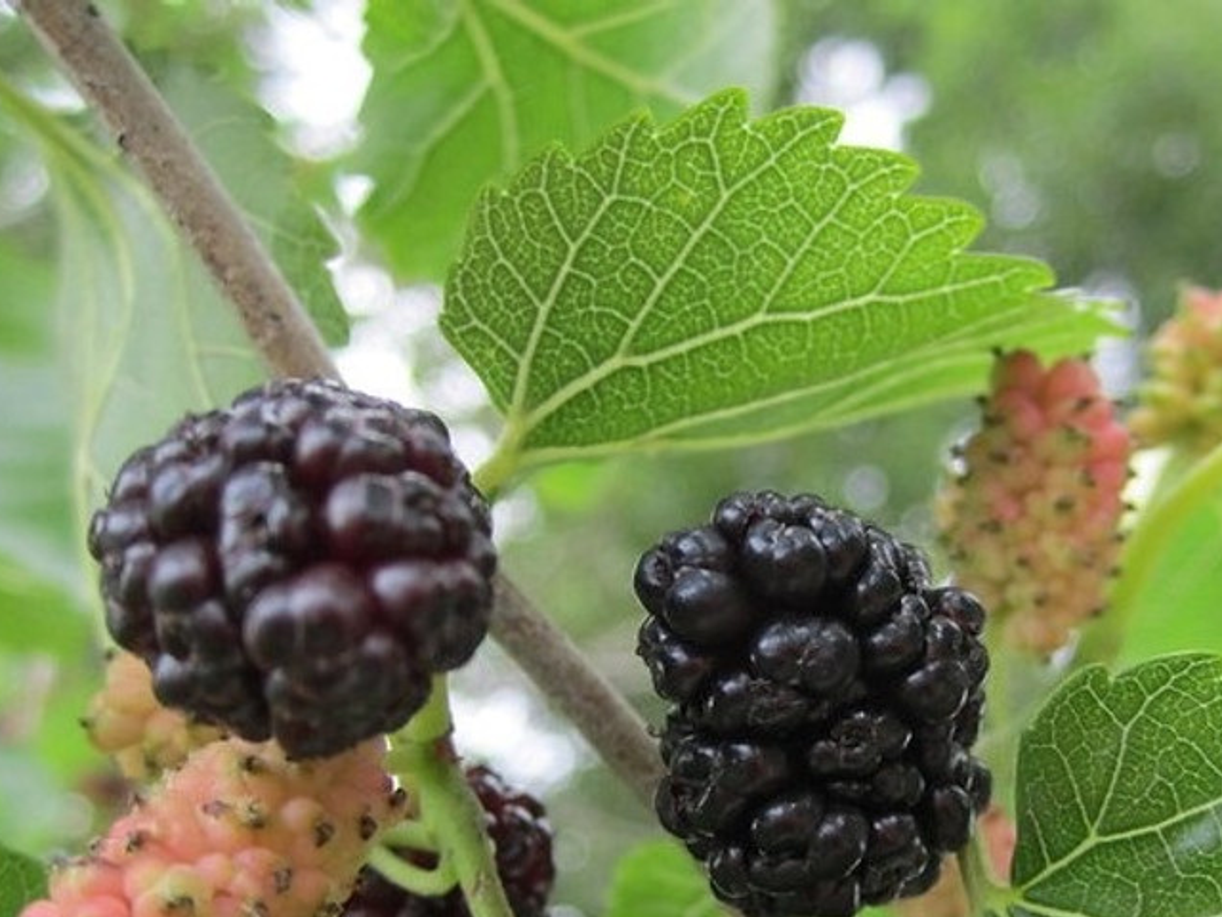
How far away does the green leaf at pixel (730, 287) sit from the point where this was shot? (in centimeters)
Roughly 13.7 cm.
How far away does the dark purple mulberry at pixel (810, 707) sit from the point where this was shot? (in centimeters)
Roughly 12.9 cm.
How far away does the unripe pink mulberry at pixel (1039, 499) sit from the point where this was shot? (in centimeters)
Roughly 15.7 cm.
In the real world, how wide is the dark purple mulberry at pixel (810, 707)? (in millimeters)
Around 16 mm across.
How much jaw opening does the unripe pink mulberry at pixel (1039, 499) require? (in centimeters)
Something like 1.0 cm.
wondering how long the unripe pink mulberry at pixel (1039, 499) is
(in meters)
Approximately 0.016 m.
